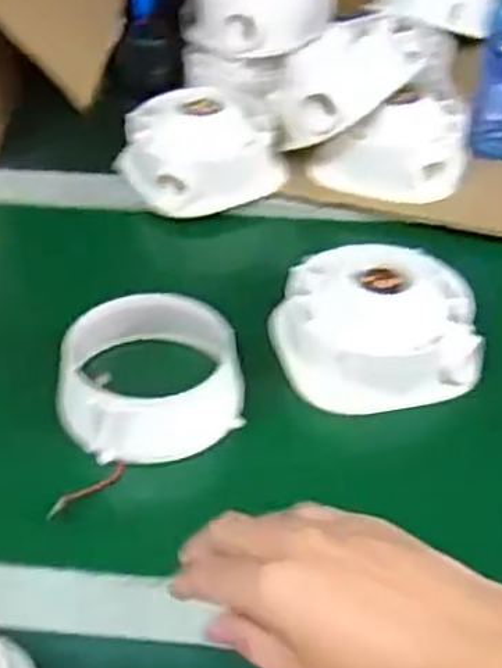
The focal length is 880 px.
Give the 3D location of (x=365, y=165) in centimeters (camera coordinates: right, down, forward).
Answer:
(10.1, -15.0, 80.8)

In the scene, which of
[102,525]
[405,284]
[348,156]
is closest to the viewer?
[405,284]

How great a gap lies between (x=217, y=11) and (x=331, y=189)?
23.5cm

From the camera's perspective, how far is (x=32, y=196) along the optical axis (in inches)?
34.25

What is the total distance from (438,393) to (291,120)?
30.3cm

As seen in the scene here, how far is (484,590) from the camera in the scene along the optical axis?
32.3cm

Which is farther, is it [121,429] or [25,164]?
[25,164]

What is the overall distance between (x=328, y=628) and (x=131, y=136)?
1.903ft

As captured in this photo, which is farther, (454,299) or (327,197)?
(327,197)

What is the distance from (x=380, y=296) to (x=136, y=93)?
0.401 meters

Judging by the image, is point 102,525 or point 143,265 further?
point 143,265

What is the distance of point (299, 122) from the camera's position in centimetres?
80.2

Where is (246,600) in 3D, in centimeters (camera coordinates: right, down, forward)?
(-0.2, 10.4, 34.0)

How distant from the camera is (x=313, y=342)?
64.1 centimetres

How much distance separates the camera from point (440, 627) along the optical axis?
31.1 centimetres

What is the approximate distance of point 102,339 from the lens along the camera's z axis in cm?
59.2

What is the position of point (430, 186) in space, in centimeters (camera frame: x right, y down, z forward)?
(16.0, -13.1, 81.4)

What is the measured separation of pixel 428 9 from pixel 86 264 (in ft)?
1.613

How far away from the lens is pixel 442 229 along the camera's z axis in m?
0.852

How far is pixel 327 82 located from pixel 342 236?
15.9cm

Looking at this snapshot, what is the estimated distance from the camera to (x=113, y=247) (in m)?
0.889

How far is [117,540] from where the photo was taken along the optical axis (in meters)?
0.718

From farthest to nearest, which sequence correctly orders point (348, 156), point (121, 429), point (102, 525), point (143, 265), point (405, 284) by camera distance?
point (143, 265)
point (348, 156)
point (102, 525)
point (405, 284)
point (121, 429)
